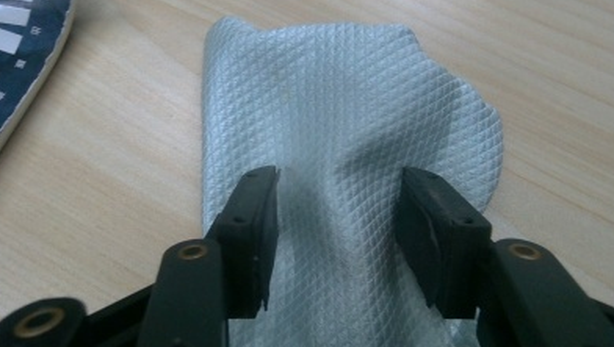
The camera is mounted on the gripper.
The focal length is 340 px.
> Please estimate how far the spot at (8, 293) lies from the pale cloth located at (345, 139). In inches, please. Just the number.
4.6
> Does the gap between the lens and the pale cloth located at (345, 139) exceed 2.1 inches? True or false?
True
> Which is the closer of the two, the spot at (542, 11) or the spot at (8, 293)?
spot at (8, 293)
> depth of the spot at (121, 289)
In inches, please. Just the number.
4.3
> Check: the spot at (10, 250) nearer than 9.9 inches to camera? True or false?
True
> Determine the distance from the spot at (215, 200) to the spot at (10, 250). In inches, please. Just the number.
2.9
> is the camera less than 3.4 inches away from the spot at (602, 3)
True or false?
False
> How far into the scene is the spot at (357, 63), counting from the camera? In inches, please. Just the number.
3.9
